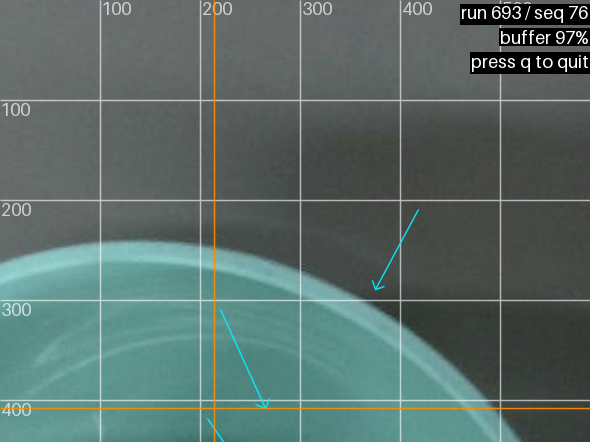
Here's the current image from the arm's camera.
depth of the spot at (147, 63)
202 millimeters
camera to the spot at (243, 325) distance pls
179 millimeters
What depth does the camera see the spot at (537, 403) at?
188 millimeters
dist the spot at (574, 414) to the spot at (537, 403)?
9 millimeters
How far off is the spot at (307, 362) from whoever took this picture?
182 millimeters
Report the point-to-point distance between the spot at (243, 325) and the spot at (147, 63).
69 millimeters
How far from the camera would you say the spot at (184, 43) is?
200 millimeters
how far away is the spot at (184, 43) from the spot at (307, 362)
81 millimeters
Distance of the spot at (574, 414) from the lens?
187 millimeters
